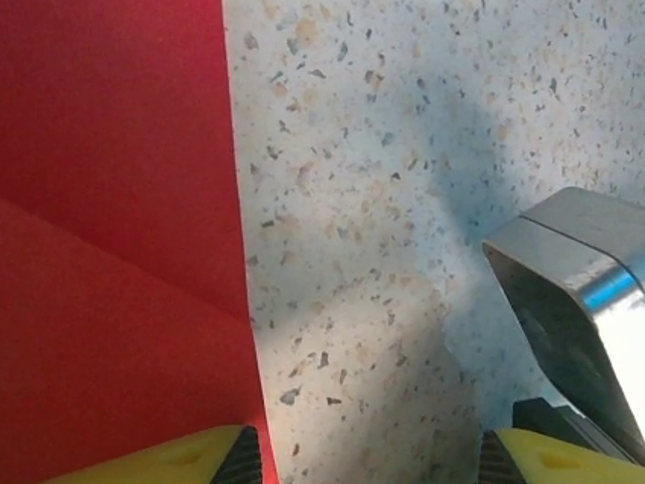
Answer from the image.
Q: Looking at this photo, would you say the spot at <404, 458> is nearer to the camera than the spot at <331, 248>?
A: no
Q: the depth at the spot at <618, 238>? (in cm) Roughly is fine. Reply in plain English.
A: Estimated at 9 cm.
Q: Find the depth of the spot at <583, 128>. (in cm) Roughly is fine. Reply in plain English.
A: I'd say 18 cm.
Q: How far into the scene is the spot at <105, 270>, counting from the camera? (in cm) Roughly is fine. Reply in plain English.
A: It's about 8 cm away.
